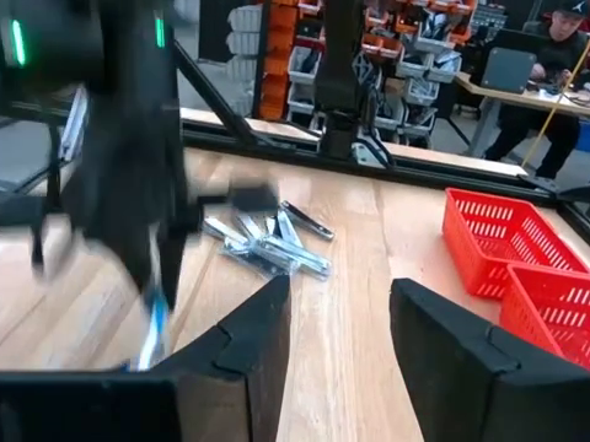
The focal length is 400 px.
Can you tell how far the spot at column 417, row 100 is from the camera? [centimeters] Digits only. 209.6
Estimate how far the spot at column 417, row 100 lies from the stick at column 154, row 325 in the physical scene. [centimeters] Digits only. 208.1
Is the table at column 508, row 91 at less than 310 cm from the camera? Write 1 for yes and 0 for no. 1
